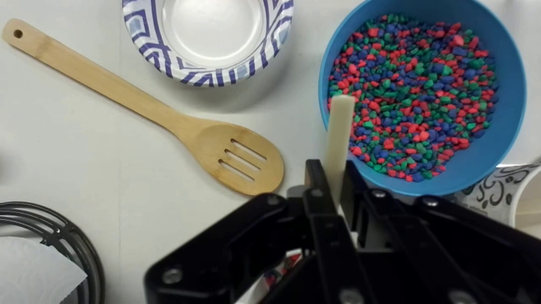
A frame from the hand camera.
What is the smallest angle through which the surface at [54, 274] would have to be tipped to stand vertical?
Roughly 4°.
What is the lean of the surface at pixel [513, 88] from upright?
Roughly 31°.
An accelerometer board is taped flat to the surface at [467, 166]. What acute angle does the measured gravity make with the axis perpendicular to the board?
Roughly 64°.
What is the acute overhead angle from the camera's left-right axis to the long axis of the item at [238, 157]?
Roughly 31°.
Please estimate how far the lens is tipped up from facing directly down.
Roughly 3°.
